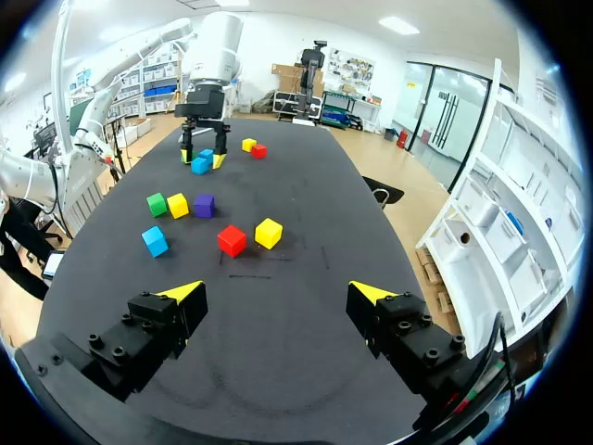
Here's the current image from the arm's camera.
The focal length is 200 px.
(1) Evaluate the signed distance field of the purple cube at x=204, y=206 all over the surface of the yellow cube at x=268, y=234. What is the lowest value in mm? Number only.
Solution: 88
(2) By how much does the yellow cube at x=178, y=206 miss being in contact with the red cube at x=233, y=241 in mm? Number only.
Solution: 100
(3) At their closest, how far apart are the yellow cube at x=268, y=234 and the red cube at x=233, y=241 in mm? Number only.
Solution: 20
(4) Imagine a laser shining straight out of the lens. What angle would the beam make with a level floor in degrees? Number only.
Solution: 43
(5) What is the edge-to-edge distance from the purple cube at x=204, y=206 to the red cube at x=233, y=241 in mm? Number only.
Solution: 64
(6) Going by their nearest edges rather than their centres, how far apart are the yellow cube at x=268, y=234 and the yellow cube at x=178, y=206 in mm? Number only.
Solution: 134
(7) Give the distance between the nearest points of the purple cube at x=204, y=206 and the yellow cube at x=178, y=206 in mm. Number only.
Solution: 15
